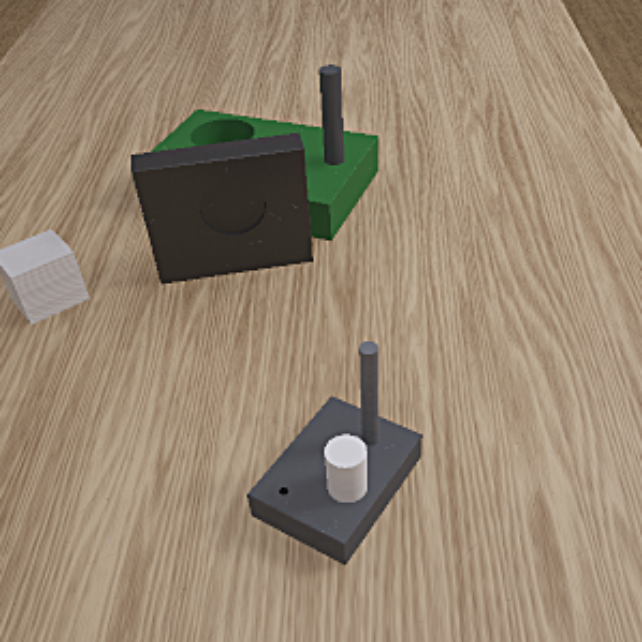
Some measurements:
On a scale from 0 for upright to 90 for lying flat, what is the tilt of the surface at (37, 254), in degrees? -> 88°.
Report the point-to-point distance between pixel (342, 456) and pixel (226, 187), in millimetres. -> 217 millimetres.
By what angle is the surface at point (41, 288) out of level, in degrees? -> 90°.
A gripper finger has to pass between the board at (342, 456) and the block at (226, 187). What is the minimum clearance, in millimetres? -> 146 millimetres.
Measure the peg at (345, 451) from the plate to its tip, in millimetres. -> 27 millimetres.
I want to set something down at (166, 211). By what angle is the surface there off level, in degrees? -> 90°.
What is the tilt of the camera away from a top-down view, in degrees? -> 49°.
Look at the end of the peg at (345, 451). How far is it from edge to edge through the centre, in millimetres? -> 19 millimetres.
